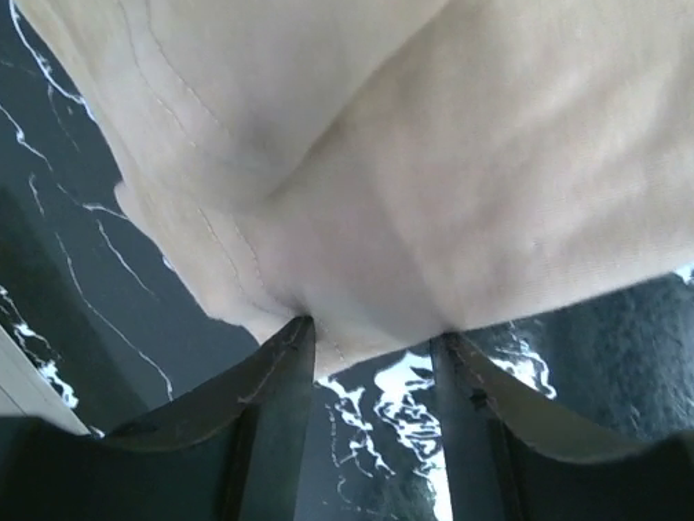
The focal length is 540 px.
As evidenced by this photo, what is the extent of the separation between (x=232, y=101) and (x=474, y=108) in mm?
50

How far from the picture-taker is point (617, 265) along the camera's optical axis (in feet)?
0.358

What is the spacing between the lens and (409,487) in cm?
18.9

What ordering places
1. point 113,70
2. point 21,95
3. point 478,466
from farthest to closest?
1. point 21,95
2. point 113,70
3. point 478,466

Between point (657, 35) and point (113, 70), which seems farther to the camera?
point (113, 70)

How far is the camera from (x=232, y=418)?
0.260ft

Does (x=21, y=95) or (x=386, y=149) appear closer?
(x=386, y=149)

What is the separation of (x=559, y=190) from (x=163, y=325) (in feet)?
0.412

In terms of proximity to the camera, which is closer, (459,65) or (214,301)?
(459,65)

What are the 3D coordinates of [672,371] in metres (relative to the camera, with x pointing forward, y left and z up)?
(0.139, -0.088, -0.030)

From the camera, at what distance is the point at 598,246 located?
108 millimetres

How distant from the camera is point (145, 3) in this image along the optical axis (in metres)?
0.106

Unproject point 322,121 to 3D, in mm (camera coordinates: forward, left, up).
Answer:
(118, 5, 30)

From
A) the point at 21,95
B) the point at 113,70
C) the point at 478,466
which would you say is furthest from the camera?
the point at 21,95

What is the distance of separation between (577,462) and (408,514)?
0.543 feet

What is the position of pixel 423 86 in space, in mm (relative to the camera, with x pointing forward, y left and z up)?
(110, -16, 36)

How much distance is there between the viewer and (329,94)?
0.373ft

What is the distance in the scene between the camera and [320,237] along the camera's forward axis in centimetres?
13.1

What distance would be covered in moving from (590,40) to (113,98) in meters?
0.100

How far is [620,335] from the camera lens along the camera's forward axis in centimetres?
13.7

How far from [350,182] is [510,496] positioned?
2.97 inches

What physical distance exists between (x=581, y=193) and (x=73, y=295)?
153 mm

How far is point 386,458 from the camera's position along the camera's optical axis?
0.183 metres
